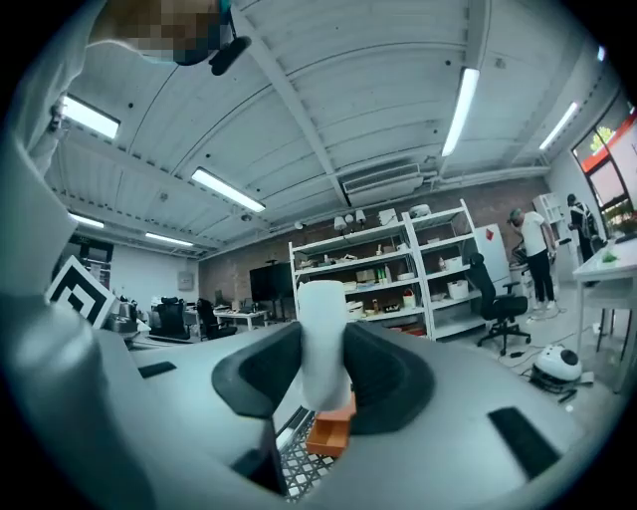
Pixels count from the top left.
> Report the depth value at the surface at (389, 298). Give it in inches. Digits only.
97.9
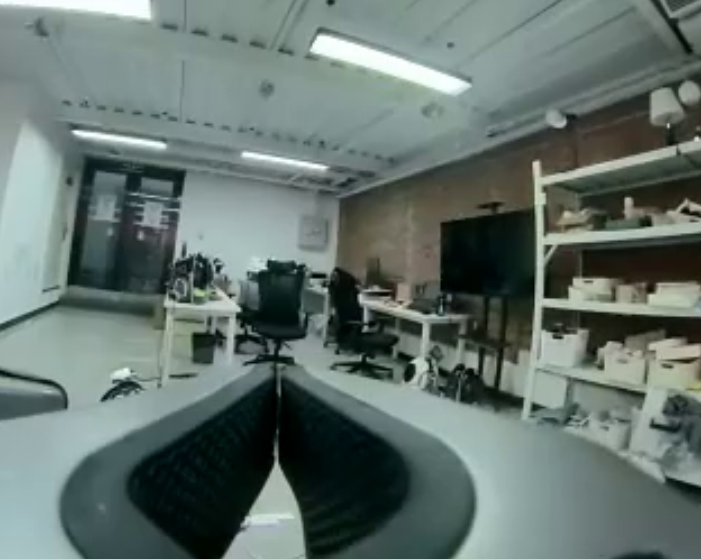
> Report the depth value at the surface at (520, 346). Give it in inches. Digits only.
127.4
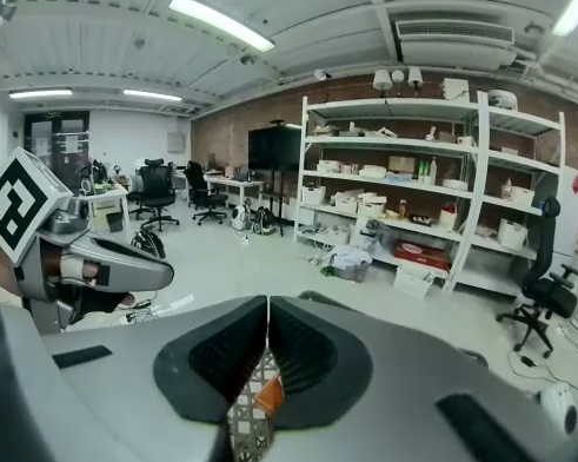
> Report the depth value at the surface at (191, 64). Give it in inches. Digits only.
77.9
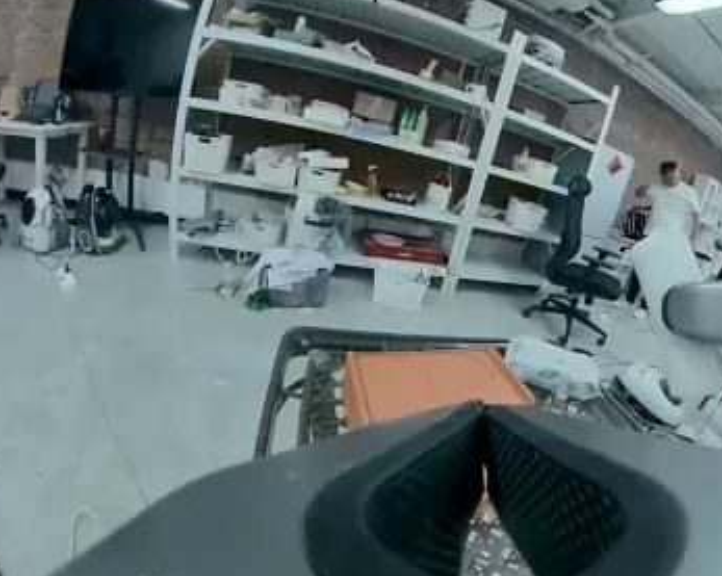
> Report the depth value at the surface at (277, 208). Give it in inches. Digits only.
106.0
